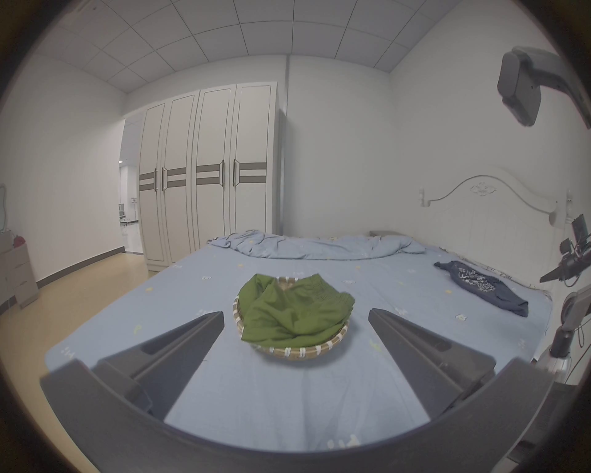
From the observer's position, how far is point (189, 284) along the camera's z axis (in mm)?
559

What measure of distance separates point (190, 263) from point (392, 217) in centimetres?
227.3

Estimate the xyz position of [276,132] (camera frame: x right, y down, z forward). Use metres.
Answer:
(-0.184, -1.015, 1.389)

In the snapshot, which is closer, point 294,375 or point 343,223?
point 294,375

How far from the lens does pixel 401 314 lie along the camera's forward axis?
42.1cm

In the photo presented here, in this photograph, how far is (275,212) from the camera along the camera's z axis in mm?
1618

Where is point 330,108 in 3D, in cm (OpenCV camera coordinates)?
(44.2, -159.1, 163.3)

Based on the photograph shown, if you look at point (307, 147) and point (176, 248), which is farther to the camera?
point (307, 147)

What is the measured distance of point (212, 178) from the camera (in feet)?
4.313

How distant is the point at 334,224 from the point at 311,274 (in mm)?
1346

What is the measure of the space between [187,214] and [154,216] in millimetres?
456

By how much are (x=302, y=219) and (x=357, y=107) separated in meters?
1.644

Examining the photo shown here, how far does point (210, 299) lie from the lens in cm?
48.5

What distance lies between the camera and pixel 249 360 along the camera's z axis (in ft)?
0.918

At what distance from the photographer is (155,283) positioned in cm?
52.3

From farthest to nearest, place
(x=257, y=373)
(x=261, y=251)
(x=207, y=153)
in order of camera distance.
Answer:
(x=207, y=153) > (x=261, y=251) > (x=257, y=373)

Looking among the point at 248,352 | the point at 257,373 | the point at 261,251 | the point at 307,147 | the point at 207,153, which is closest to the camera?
the point at 257,373

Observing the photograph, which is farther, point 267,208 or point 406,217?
point 406,217

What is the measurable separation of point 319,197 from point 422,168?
4.030 feet

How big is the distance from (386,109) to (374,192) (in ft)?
3.968

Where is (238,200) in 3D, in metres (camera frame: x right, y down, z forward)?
(-0.512, -0.324, 1.376)

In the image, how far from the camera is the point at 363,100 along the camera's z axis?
5.221 ft

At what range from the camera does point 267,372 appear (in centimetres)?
25.7
